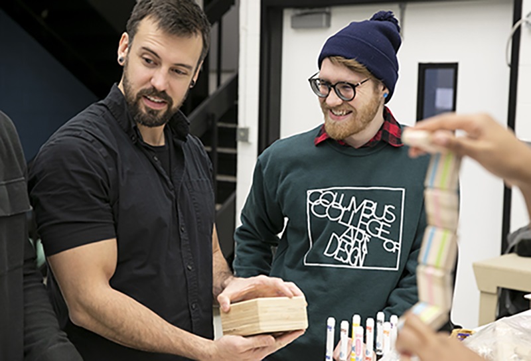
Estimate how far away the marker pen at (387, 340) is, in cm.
140.1
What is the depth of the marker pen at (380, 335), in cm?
142.3
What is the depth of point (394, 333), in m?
1.444
